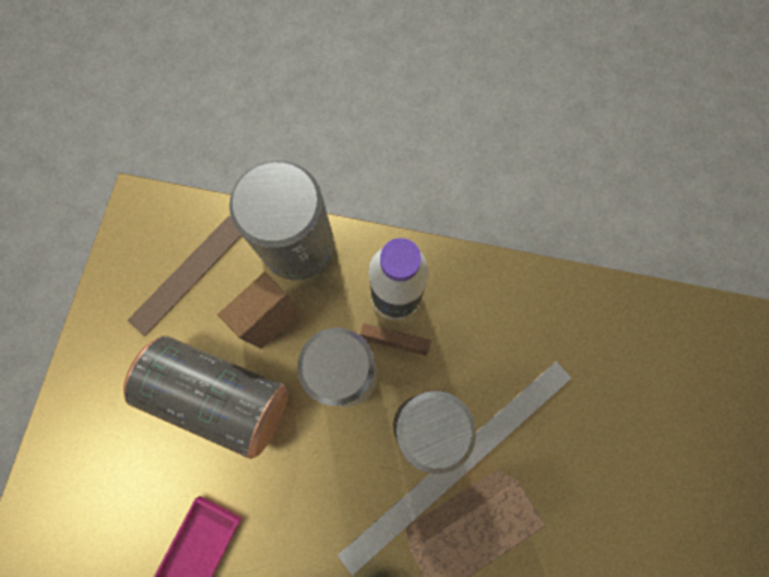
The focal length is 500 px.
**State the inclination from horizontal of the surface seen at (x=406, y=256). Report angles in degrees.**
around 0 degrees

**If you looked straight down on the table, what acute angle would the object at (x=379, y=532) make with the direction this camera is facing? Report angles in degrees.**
around 50 degrees

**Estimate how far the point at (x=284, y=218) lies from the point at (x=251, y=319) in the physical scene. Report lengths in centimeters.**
around 9 cm

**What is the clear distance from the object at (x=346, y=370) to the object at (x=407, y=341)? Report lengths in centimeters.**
around 1 cm

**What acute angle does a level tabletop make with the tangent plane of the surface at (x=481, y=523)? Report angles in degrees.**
around 0 degrees

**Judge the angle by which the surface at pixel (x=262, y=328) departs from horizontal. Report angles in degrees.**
around 89 degrees

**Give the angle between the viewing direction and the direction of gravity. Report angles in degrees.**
around 14 degrees

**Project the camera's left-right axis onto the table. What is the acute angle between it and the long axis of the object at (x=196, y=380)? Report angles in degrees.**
around 22 degrees

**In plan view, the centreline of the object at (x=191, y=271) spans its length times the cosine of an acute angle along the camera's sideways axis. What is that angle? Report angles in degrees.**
around 50 degrees

